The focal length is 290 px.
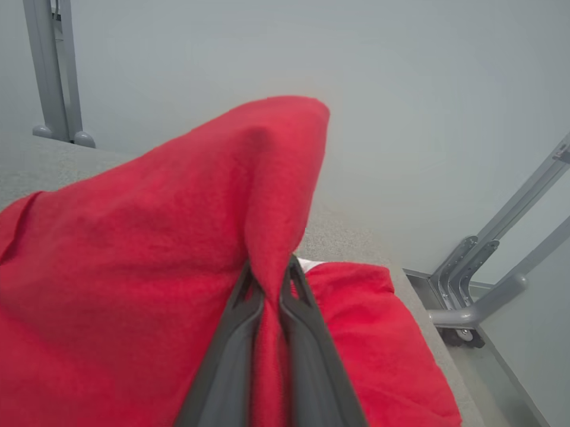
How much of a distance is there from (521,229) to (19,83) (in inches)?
44.80

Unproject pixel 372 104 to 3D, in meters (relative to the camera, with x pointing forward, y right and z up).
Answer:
(0.588, 0.166, 0.209)

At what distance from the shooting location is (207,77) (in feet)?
1.815

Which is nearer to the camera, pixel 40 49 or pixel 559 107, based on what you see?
pixel 40 49

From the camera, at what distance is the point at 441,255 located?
0.813 m

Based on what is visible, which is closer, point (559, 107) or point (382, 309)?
point (382, 309)

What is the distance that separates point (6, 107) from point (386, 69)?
0.732 meters

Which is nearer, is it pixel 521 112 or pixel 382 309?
pixel 382 309

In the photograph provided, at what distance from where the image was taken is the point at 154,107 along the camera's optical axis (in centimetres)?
58.0

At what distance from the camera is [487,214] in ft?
2.416

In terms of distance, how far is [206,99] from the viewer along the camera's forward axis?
0.575m

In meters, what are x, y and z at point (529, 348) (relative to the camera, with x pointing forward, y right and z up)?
(0.588, 0.498, -0.274)

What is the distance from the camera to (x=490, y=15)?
510mm

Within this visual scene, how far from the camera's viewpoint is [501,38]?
53.0 centimetres

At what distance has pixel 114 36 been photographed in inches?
20.13

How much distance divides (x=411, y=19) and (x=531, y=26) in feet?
0.684

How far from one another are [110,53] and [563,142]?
0.906m
